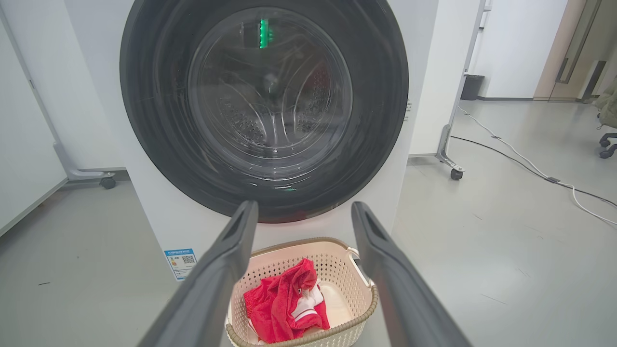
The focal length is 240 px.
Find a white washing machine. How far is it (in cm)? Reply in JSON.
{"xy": [251, 87], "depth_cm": 46.2}
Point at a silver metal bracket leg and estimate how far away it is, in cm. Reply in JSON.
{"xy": [457, 170], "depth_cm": 114.4}
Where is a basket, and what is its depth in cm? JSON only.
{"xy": [350, 292], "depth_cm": 55.5}
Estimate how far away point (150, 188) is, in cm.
49.0
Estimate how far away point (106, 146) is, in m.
1.127
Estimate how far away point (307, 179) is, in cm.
50.2
